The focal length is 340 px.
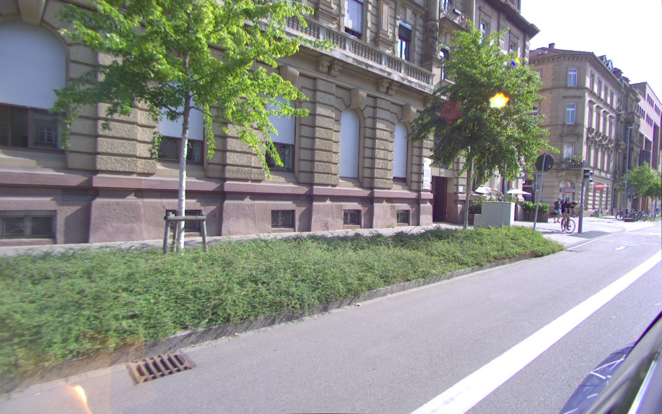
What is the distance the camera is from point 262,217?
11392 mm

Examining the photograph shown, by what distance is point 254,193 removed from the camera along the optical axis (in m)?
11.4

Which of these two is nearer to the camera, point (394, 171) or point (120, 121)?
point (120, 121)

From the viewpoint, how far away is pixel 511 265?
8.29 meters

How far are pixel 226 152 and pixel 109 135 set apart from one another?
307 centimetres

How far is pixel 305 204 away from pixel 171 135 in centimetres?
495

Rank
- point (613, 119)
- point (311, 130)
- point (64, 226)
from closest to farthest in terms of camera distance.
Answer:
1. point (64, 226)
2. point (311, 130)
3. point (613, 119)

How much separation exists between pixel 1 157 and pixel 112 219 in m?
2.46

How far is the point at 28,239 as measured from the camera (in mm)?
7703

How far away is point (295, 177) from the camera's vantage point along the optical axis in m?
12.5

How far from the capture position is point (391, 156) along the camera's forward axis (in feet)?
51.2

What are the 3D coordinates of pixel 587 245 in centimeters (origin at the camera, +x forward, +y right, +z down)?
(1243, 949, 148)

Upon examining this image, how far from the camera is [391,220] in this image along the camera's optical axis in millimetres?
15304

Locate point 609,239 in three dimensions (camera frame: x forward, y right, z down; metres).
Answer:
(14.50, 11.98, 1.47)

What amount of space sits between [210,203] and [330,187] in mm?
4611

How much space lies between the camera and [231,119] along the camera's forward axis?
21.5 ft

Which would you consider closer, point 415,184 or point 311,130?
point 311,130

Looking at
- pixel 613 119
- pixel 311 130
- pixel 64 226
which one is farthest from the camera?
pixel 613 119

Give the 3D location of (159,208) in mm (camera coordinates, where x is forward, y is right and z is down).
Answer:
(9372, -4581, 139)

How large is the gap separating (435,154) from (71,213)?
11262mm

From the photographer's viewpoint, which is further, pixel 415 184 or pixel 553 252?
pixel 415 184

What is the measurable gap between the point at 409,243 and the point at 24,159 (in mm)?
9372

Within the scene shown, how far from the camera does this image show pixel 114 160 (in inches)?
339
